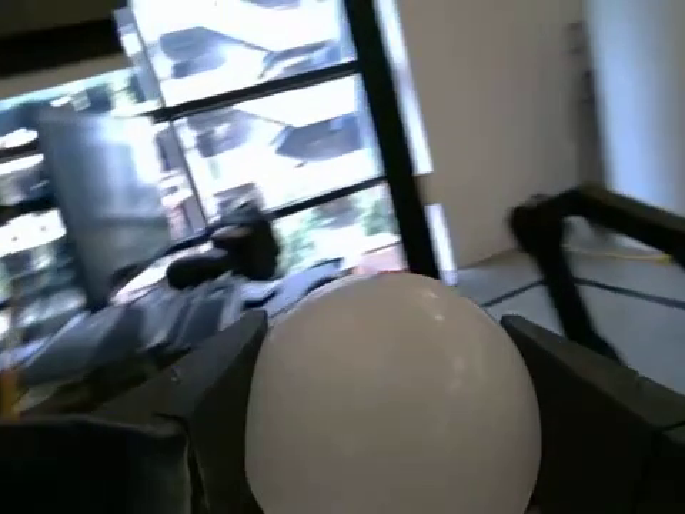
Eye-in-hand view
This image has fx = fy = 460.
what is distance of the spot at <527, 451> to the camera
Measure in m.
0.084 m
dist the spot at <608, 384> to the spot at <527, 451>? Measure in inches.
0.7 in
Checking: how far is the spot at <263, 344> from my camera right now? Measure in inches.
3.8 in
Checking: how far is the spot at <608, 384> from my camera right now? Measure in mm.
78 mm
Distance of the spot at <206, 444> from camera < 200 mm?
yes
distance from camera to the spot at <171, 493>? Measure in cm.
6.6 cm
